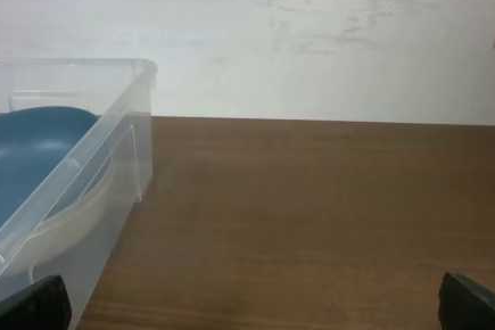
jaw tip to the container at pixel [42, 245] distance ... 16 cm.
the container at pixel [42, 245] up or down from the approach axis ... Down.
